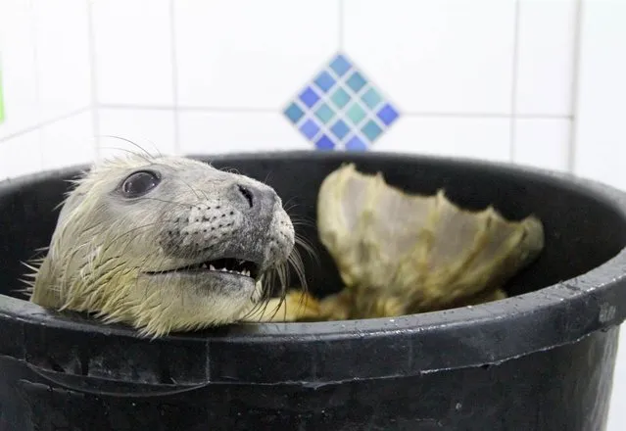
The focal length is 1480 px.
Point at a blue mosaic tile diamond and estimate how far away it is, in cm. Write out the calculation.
Location: (341, 108)
Opposite edges: (290, 101), (398, 116)
Span in the image = sqrt((398 - 290)^2 + (116 - 101)^2) = 109 px
True span: about 12.5 cm
Distance from the camera = focal length * true span / span in the image = 1480 * 12.5 / 109 = 169.7 cm
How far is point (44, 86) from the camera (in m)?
1.56
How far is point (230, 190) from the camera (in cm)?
107.5
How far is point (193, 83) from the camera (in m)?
1.73
